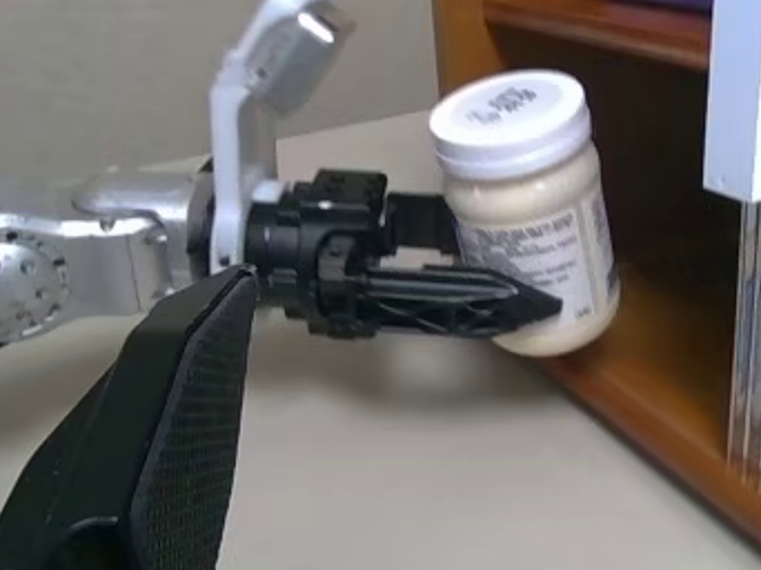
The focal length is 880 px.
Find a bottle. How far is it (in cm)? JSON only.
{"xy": [512, 145], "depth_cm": 29.9}
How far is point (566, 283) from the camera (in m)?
0.33
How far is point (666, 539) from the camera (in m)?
0.32
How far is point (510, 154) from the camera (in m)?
0.30
